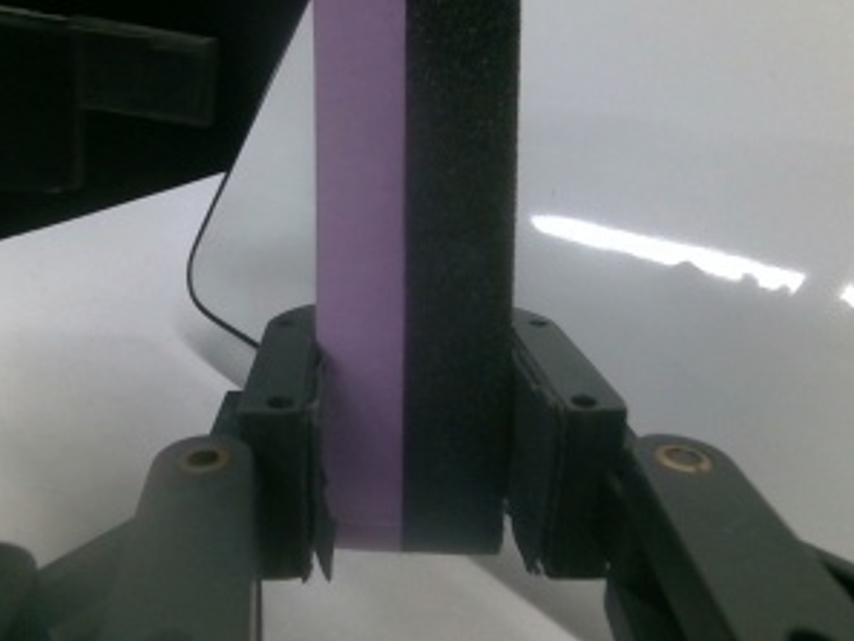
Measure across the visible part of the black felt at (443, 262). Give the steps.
True size ≈ 1.3 cm
Edges: (405, 262), (509, 263)
Size in pixels = sqrt((509 - 405)^2 + (263 - 262)^2) = 104 px
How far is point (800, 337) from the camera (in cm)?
16.0
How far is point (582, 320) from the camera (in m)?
0.195
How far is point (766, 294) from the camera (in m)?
0.167
